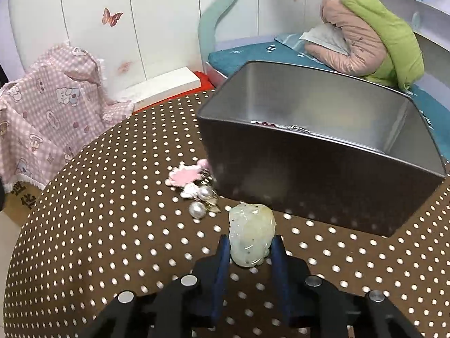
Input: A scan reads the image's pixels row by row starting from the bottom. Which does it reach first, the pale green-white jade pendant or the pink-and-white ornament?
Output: The pale green-white jade pendant
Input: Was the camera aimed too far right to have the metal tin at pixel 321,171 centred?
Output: No
